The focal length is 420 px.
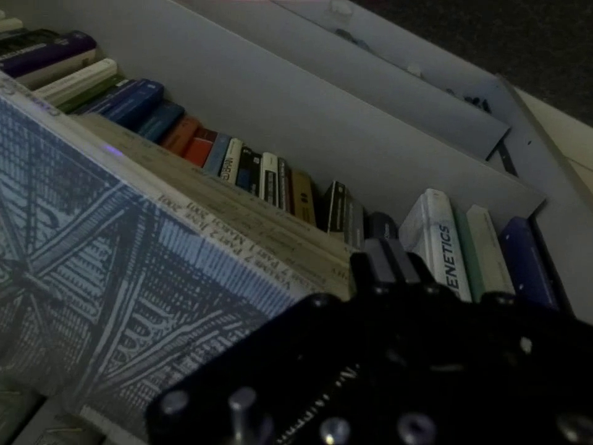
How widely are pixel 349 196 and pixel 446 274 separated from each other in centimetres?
22.2

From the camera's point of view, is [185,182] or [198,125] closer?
[185,182]

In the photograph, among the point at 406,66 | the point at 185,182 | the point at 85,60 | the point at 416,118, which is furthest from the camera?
the point at 406,66

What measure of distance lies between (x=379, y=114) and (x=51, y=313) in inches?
18.01

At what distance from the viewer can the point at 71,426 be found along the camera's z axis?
0.820ft

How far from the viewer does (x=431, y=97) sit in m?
0.840

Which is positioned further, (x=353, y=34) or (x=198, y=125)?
(x=353, y=34)

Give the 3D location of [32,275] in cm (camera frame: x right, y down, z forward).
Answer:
(-12.7, 2.6, 20.5)

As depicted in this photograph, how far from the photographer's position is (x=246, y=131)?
62.5 centimetres

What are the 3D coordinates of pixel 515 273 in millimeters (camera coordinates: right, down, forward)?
(251, 58, 481)

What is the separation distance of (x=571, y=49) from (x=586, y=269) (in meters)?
0.974

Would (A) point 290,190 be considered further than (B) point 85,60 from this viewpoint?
No

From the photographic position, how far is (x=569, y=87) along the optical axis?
3.815 ft

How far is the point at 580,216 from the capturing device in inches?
18.88

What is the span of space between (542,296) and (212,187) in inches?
14.87

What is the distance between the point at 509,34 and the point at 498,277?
38.52 inches

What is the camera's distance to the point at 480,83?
115.0 centimetres

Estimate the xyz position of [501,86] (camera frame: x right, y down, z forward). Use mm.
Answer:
(523, -348, 1069)

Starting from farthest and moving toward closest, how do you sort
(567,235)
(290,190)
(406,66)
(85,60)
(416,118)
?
(406,66) > (416,118) > (85,60) > (290,190) > (567,235)

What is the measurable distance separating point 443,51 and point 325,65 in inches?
17.50

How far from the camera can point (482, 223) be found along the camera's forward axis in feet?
1.778

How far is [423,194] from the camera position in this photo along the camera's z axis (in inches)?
22.95

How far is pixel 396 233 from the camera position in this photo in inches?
24.31
